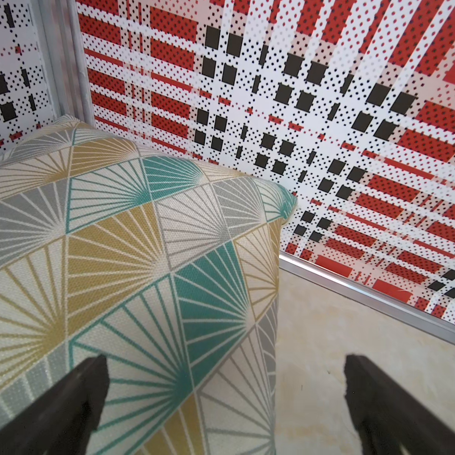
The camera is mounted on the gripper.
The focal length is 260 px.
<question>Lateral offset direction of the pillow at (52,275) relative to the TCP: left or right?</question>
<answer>Left, I think.</answer>
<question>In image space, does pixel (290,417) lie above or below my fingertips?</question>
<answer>In the photo, pixel (290,417) is below the fingertips.</answer>
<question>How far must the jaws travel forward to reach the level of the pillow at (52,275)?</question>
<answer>77 mm in the pointing direction.</answer>
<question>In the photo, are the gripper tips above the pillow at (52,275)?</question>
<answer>No.</answer>
